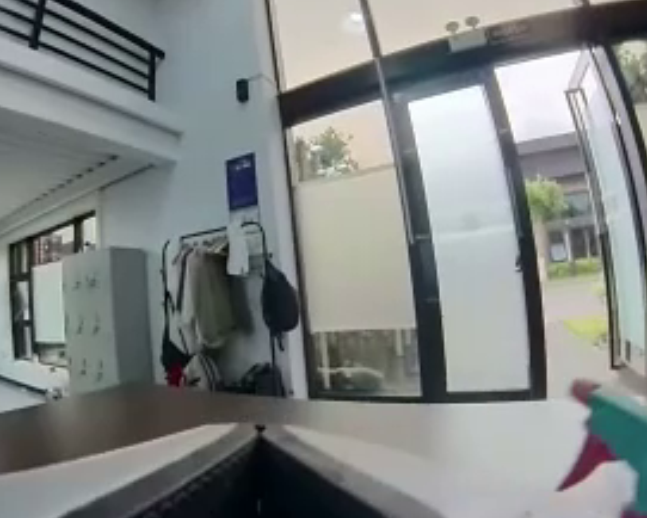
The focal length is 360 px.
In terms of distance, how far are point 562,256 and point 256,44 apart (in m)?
2.952

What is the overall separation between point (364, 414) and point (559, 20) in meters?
2.894

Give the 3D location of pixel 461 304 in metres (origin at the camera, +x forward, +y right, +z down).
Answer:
(2.455, 0.953, 0.310)

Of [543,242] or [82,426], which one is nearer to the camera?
[82,426]

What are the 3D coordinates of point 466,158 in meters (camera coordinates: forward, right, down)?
(2.453, 1.013, -0.690)

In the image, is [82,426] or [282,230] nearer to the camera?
[82,426]

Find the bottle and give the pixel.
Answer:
[641, 481]

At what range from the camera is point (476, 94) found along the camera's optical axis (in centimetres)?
242.4

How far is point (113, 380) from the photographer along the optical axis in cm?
273.7

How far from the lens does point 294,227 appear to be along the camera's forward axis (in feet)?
9.495

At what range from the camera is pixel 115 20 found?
2717mm

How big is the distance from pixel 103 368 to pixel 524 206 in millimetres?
3557

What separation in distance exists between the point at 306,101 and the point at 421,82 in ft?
3.035

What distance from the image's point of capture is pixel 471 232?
7.998 feet

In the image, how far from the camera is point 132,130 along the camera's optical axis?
257.8 cm

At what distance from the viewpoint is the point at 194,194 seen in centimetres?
294.6

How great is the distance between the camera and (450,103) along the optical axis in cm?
249.0

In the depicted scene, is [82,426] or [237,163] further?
[237,163]
